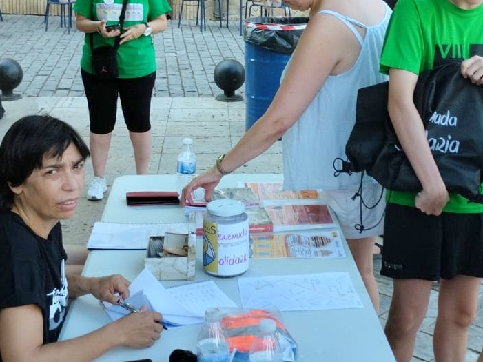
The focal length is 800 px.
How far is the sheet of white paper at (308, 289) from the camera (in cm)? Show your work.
Edges: (239, 296), (355, 289)
Physical size ~ 32.5 cm
Size in pixels = sqrt((355 - 239)**2 + (296 - 289)**2) = 116 px
Distance from the camera = focal length * physical size / size in pixels = 800 * 32.5 / 116 = 224.1 cm
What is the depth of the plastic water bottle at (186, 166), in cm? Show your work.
Edges: (184, 137), (184, 186)
Physical size ~ 19.8 cm
Size in pixels = 186 - 137 = 49 px
Distance from the camera = focal length * physical size / size in pixels = 800 * 19.8 / 49 = 323.3 cm
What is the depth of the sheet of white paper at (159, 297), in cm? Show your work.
Edges: (108, 315), (202, 316)
Physical size ~ 25.1 cm
Size in pixels = sqrt((202 - 108)**2 + (316 - 315)**2) = 94 px
Distance from the camera = focal length * physical size / size in pixels = 800 * 25.1 / 94 = 213.6 cm
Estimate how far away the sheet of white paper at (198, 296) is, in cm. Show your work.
Edges: (167, 289), (237, 306)
Physical size ~ 19.7 cm
Size in pixels = sqrt((237 - 167)**2 + (306 - 289)**2) = 72 px
Distance from the camera = focal length * physical size / size in pixels = 800 * 19.7 / 72 = 218.9 cm
